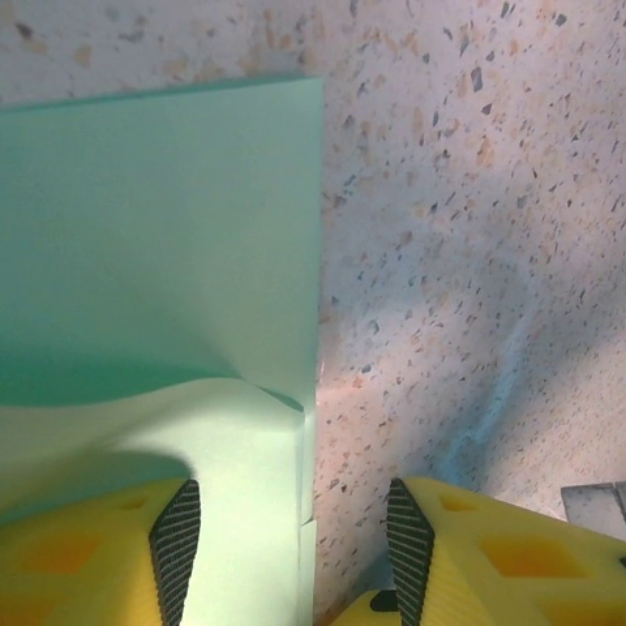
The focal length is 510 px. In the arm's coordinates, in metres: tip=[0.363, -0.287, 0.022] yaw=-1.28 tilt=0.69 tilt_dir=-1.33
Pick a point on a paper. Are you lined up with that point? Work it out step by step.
Paper: at (88, 222)
Where the gripper would land if lowered straight down: (256, 465)
Gap right in the picture: about -0.022 m
Gap up in the picture: about 0.055 m
Picture right, in the arm's axes = (cos(yaw), sin(yaw)) = (cos(-1.28), sin(-1.28)) = (0.287, -0.958)
Picture up, in the arm's axes = (-sin(yaw), cos(yaw)) = (0.958, 0.287)
Move = gap right * picture right + gap up * picture up = -0.022 * (0.287, -0.958) + 0.055 * (0.958, 0.287) = (0.046, 0.037) m
New position = tip + move = (0.363, -0.287) + (0.046, 0.037) = (0.409, -0.250) m
Length of the move = sqrt(0.046^2 + 0.037^2) = 0.059 m
Lined up (within 0.02 m)? 0.059 >= 0.02, so no
